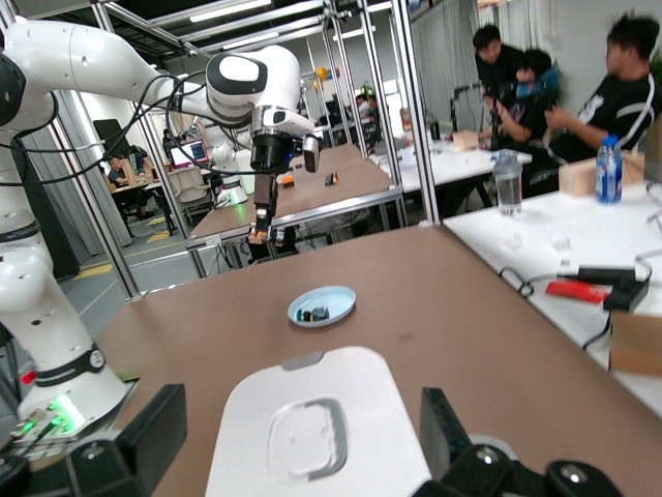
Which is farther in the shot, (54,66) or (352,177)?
(352,177)

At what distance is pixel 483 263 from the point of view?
1108 mm

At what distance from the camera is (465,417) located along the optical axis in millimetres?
636

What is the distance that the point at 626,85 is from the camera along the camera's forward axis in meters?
2.31

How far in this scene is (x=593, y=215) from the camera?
123.8 centimetres

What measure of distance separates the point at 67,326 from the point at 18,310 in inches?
4.32

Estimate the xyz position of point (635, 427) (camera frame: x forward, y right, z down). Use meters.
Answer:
(0.554, 0.422, 0.247)

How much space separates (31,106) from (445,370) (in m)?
0.85

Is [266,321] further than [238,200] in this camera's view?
No

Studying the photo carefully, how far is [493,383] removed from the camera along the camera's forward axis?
2.263 feet

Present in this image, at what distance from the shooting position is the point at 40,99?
66.4 cm

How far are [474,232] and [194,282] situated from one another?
3.343ft

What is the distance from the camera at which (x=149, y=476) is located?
0.388ft

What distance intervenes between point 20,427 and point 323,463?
2.489 feet

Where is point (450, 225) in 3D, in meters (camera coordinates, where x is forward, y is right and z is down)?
(1.445, 0.422, -0.090)

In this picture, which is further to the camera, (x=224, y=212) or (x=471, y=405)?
(x=224, y=212)

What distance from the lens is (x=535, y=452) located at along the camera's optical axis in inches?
21.74
